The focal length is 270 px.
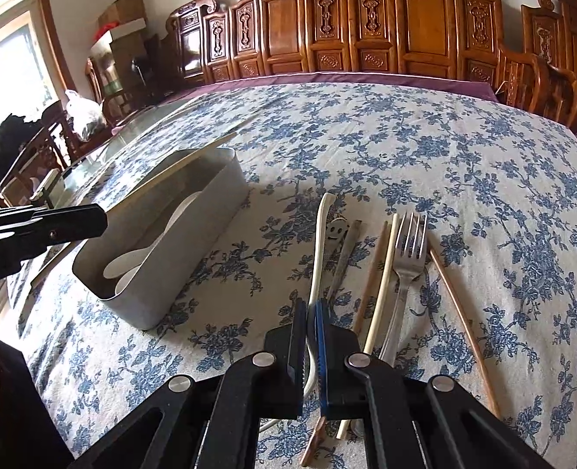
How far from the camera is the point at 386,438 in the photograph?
0.045 metres

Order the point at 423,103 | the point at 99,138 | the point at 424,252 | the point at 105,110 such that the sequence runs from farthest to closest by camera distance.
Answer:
the point at 99,138 → the point at 105,110 → the point at 423,103 → the point at 424,252

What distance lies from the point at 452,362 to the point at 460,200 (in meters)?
0.170

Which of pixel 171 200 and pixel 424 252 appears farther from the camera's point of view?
pixel 171 200

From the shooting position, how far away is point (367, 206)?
25.7cm

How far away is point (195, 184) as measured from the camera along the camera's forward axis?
344mm

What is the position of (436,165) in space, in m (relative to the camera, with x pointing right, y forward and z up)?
(0.177, 0.281, 0.086)

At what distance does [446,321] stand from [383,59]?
3.946ft

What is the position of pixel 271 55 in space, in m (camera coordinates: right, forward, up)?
(-0.111, 1.200, 0.954)

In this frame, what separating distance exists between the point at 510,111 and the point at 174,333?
673 millimetres

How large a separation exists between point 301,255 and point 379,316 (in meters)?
0.087

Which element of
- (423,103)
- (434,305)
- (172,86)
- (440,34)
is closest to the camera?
(434,305)

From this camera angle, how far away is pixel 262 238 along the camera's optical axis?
0.842ft

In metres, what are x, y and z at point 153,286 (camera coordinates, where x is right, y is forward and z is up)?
(-0.113, 0.199, -0.042)

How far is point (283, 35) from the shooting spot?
1.102 metres

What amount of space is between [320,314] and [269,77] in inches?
54.95

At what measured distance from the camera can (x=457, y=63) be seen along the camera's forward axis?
0.791m

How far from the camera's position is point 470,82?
30.99 inches

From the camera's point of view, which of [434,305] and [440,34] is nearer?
[434,305]

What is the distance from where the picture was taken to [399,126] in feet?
1.191

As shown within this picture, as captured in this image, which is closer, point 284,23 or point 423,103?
point 423,103

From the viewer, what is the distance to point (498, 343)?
136 mm

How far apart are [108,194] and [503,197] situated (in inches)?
24.42
